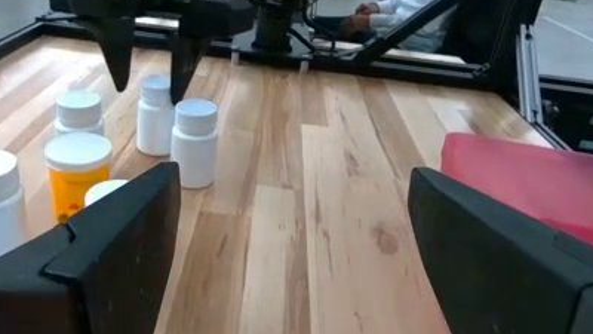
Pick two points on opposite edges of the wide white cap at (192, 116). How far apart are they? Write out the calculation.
True size: about 3.5 cm
Edges: (175, 116), (217, 116)
Size in the image = 217 - 175 = 42 px
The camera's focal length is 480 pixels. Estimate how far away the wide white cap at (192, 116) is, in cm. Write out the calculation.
Distance = focal length * true size / size in the image = 480 * 3.5 / 42 = 40.0 cm
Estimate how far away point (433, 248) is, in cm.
9.5
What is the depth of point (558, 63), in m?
3.006
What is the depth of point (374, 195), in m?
0.447
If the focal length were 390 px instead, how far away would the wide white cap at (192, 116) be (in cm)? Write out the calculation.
Distance = focal length * true size / size in the image = 390 * 3.5 / 42 = 32.5 cm
